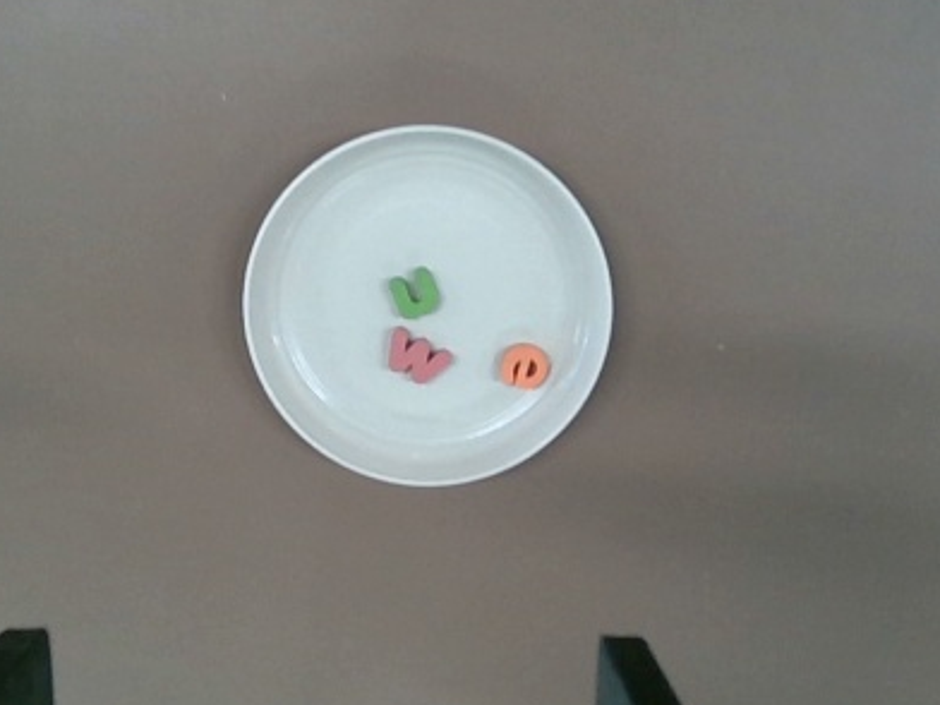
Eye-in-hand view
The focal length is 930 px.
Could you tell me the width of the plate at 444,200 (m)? 0.20 meters
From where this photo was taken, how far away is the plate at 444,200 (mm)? 504 millimeters
